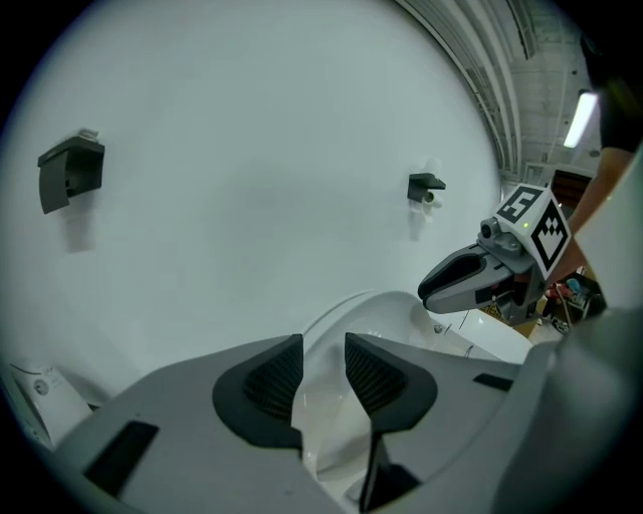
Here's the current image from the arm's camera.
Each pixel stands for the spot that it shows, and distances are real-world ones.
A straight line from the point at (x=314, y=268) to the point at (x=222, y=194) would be 12.1 in long.
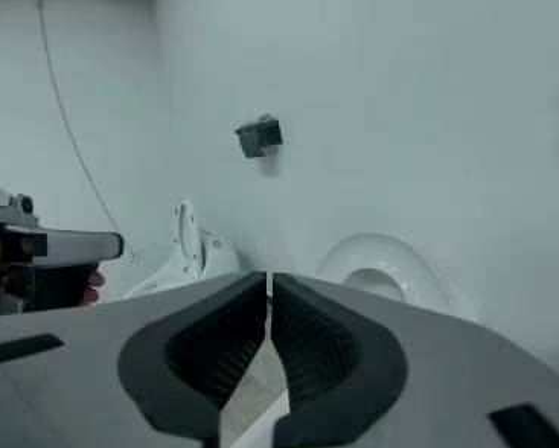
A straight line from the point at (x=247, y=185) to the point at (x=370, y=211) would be 25.5 in long.
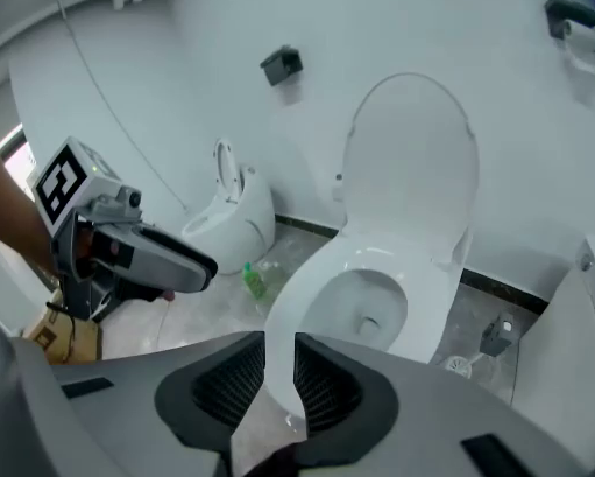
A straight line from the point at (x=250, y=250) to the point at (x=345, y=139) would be 32.9 in long.
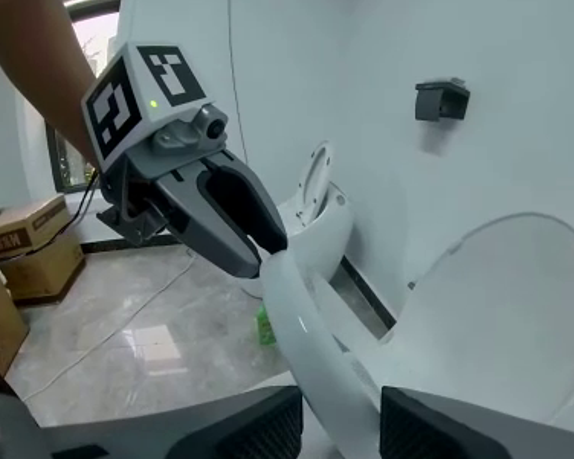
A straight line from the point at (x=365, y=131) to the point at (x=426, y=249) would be 30.7 in long.
